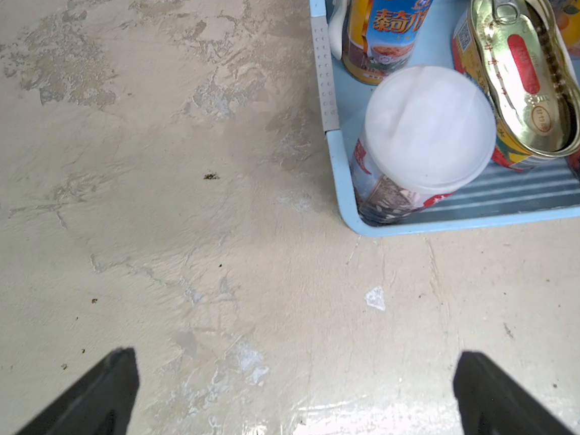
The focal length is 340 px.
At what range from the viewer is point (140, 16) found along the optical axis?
0.321 m

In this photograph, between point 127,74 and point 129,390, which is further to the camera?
point 127,74

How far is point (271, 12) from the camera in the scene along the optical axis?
31.4 centimetres

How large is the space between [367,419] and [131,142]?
28.8cm

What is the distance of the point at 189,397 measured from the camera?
0.278m

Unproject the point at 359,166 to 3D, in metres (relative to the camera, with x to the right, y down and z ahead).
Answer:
(0.041, -0.029, 0.200)

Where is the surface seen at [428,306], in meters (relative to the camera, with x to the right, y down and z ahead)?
(0.110, 0.064, 0.275)

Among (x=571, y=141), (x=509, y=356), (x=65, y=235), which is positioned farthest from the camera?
(x=65, y=235)

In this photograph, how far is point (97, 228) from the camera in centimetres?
29.8

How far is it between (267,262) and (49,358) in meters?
0.184

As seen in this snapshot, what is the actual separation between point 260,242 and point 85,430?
0.210m

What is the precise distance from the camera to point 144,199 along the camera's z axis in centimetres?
29.8

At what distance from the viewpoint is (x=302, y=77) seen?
0.304 meters

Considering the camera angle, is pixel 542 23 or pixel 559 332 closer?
pixel 542 23

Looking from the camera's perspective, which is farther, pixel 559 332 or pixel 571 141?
pixel 559 332

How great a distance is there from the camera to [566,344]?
0.267 m

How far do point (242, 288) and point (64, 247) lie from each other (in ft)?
0.507

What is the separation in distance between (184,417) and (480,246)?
263 millimetres

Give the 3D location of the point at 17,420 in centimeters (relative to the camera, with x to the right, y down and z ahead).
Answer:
(-20.7, 14.2, 28.4)

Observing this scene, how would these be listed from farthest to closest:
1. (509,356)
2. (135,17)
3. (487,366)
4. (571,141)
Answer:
(135,17)
(509,356)
(571,141)
(487,366)

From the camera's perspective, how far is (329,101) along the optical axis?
211mm

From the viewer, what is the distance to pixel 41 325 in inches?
11.44

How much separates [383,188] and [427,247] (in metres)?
0.118
